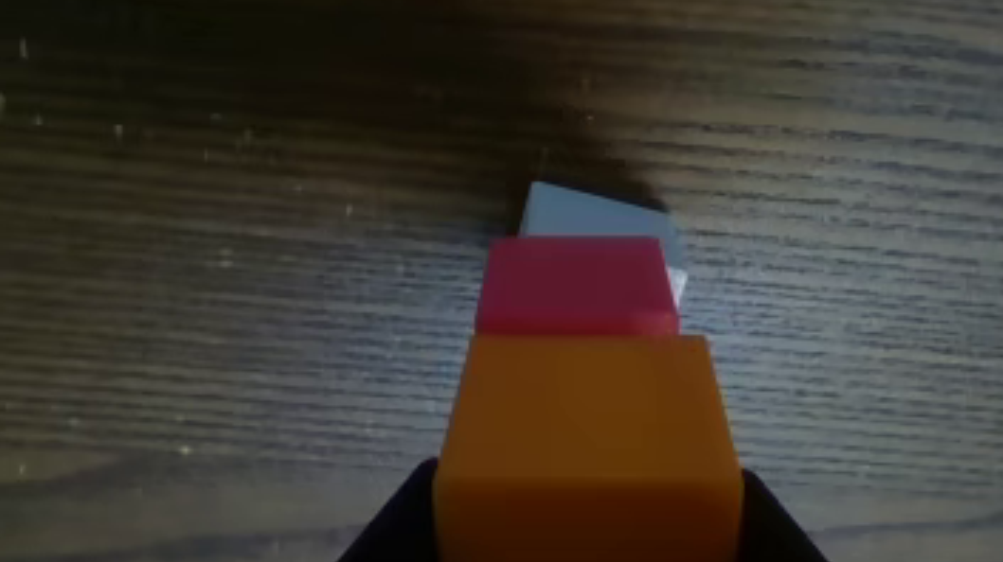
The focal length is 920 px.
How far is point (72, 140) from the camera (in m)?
0.16
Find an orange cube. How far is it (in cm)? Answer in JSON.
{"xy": [586, 483], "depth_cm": 7.9}
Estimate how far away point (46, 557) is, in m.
0.19
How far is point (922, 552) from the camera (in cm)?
19.0
